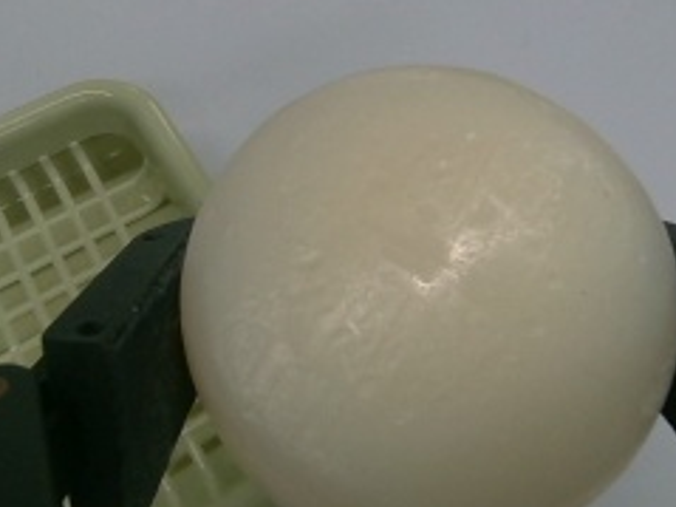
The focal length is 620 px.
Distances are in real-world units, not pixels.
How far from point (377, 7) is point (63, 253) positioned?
0.455 feet

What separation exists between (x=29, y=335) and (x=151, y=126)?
0.197 ft

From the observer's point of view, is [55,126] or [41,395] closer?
[41,395]

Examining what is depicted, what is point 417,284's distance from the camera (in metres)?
0.07

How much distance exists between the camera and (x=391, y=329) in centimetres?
6.6

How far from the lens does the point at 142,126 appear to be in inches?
6.36

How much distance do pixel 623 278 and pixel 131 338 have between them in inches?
2.21

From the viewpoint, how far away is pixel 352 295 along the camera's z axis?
0.224 feet

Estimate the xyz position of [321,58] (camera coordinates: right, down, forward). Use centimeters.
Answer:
(-0.6, -6.8, 21.0)

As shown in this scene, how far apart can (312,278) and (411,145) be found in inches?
0.79

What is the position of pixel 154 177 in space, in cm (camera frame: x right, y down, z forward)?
(-5.0, -2.1, 16.7)

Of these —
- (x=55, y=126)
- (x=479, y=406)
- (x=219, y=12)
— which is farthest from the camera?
(x=219, y=12)

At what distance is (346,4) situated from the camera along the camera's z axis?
22.1 centimetres

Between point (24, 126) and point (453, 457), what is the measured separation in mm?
145

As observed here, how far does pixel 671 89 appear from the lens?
0.21 m

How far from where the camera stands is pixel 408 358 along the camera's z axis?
0.215 feet

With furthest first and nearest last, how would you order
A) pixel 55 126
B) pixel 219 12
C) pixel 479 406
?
pixel 219 12, pixel 55 126, pixel 479 406

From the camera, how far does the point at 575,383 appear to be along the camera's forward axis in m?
0.07

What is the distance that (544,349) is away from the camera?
2.59 inches

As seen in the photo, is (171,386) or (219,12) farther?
(219,12)

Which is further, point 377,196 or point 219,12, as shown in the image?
point 219,12

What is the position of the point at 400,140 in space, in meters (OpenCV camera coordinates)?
(0.008, -0.014, 0.074)
